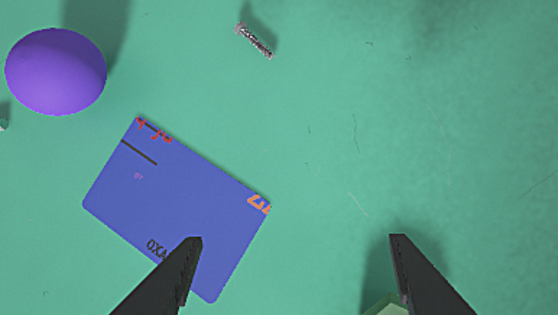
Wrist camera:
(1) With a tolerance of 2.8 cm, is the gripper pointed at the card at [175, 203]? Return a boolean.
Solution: False
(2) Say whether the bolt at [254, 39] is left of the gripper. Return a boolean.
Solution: True
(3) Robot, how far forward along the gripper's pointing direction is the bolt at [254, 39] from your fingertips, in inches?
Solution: 3.6 in
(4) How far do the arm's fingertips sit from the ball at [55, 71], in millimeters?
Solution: 131 mm
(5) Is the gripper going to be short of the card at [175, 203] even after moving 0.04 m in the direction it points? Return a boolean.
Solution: True
